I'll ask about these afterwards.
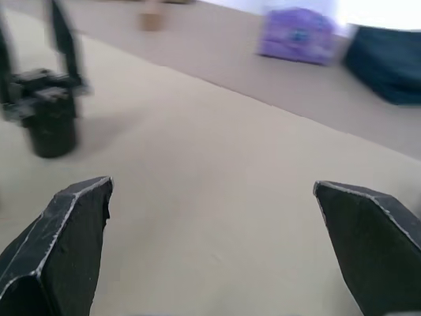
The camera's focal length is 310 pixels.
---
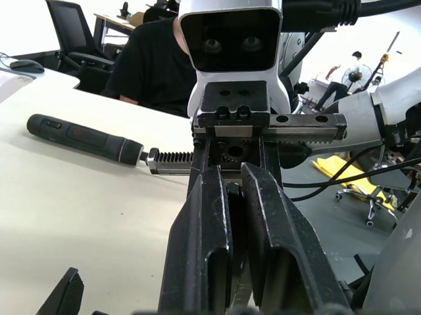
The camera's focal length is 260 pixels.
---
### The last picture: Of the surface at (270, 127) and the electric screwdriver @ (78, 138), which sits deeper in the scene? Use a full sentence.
Given the surface at (270, 127) and the electric screwdriver @ (78, 138), the farther one from the lens is the electric screwdriver @ (78, 138).

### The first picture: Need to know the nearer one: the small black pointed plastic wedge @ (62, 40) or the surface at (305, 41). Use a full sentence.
Checking the small black pointed plastic wedge @ (62, 40) against the surface at (305, 41), the one with less depth is the small black pointed plastic wedge @ (62, 40).

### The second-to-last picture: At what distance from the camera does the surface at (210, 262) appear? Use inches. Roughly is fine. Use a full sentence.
From where the picture was taken, the surface at (210, 262) is about 8 in away.

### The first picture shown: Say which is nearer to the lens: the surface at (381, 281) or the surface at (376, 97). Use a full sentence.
The surface at (381, 281) and the surface at (376, 97) differ in depth, and the closer of them is the surface at (381, 281).

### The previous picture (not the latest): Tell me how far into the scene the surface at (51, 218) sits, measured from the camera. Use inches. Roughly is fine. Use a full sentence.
Relative to the camera, the surface at (51, 218) sits at a depth of 3 in.

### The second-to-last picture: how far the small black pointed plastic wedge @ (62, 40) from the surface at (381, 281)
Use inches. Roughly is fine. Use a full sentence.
Going straight from the small black pointed plastic wedge @ (62, 40) to the surface at (381, 281) covers 10 in.

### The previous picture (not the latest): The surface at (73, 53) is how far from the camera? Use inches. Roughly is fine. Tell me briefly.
The surface at (73, 53) sits 10 in from the camera.

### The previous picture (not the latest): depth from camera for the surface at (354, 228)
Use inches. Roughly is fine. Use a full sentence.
The range from the camera to the surface at (354, 228) is 3 in.

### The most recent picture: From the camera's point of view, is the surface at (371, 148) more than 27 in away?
No

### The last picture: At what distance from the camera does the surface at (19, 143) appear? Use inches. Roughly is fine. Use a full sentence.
In camera coordinates, the surface at (19, 143) has a depth of 16 in.

